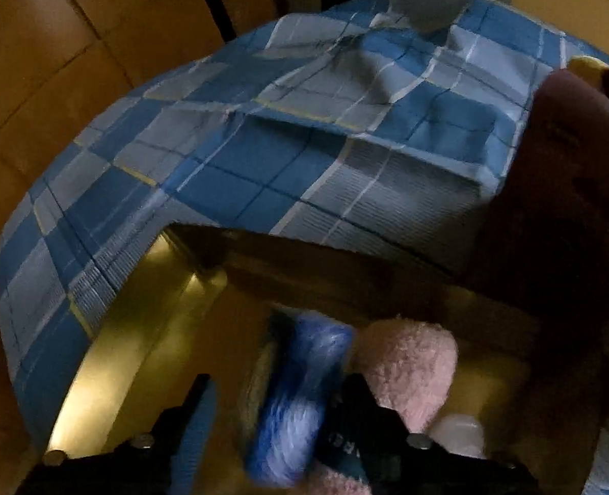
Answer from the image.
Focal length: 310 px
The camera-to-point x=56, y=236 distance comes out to 338 mm.
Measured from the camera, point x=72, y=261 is 293 mm away.
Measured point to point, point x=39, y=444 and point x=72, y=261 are 210 mm apart.
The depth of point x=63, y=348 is 224 mm.
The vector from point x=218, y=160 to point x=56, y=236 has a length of 266 mm.
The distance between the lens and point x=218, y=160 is 310 mm.
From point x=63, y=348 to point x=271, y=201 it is 243 mm.
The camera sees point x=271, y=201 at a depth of 257 mm.
